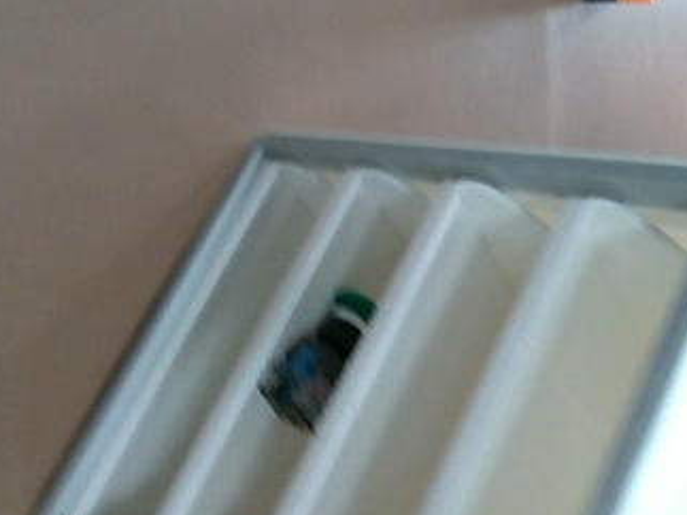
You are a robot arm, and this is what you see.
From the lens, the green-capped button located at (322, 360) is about 0.446 metres away.
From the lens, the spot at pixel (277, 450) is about 0.444 metres away.
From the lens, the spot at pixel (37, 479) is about 0.444 metres away.
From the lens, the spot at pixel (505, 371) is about 0.373 metres away.
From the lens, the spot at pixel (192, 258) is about 0.496 metres away.
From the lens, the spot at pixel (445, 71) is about 0.690 metres away.
